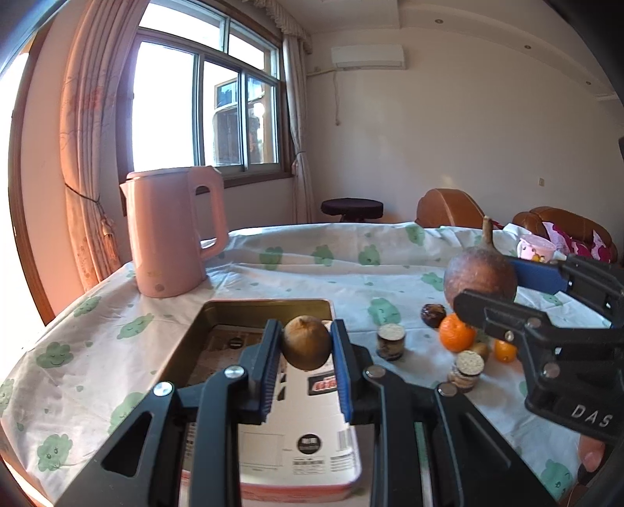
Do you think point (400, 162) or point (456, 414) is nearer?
point (456, 414)

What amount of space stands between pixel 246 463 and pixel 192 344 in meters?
0.134

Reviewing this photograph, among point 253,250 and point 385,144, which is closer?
point 253,250

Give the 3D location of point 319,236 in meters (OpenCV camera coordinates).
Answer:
(0.030, -0.062, 0.478)

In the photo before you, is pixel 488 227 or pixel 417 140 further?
pixel 417 140

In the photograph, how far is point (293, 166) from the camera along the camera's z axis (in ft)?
7.465

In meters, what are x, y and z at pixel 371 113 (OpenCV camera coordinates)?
(0.706, -1.635, 2.086)

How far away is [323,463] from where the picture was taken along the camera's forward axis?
0.130m

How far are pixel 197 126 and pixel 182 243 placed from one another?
127.3 cm

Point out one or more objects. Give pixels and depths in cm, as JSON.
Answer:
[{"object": "small brown fruit", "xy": [306, 347], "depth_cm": 10.1}, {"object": "open tin tray", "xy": [269, 306], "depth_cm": 26.6}]

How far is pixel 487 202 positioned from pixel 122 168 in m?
3.060

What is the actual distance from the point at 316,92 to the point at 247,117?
1.108 metres

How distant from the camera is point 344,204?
213.2 centimetres

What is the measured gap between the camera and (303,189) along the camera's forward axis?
7.661 ft

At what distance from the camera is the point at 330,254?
0.461 metres

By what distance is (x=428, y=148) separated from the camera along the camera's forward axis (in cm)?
202.5

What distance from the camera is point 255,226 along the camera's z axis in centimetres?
188.3

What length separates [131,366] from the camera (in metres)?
0.207
